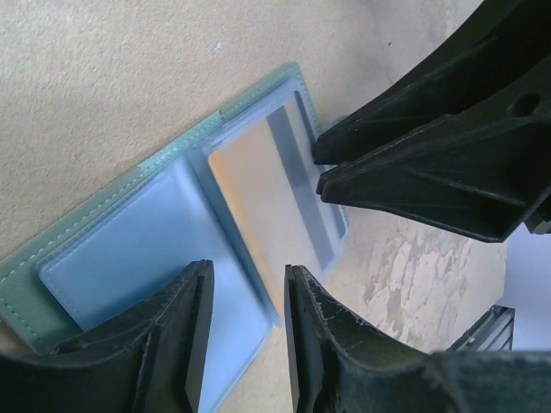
Estimate the distance from the camera to the spot at pixel 261,263. (in inches) -> Seen from the camera, the spot at pixel 261,263 lies at a depth of 7 inches.
How far back from the lens is the spot at pixel 95,243, in inches? -> The spot at pixel 95,243 has a depth from the camera of 5 inches.
i need the depth for the spot at pixel 349,63
(in inches) -> The spot at pixel 349,63 appears at a camera distance of 9 inches.
Can you tell how far the spot at pixel 90,157 is from the camera, in inches? -> Measured from the camera, the spot at pixel 90,157 is 5 inches away.
the spot at pixel 320,22 further from lens than the spot at pixel 50,269
Write 1 for yes and 0 for no. -> 1
